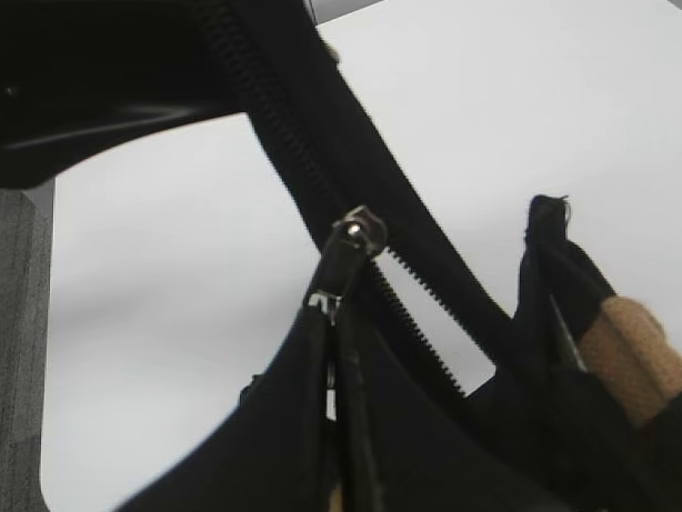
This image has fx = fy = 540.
Query: Let me know the depth of the spot at 102,397. In mm, please.
Result: about 369 millimetres
Query: Let me know the depth of the spot at 663,21. In mm, please.
Result: about 429 millimetres
Query: Let me know the depth of the spot at 430,96. In mm, please.
Result: about 450 millimetres
Query: Let me know the depth of the spot at 156,380. In mm, please.
Result: about 365 millimetres
Query: Let me know the depth of the spot at 310,249. In mm, please.
Result: about 392 millimetres
Query: Let me know the depth of the spot at 448,480. In mm, please.
Result: about 63 millimetres
Query: Depth estimate for the spot at 49,504, please. In mm, please.
Result: about 338 millimetres
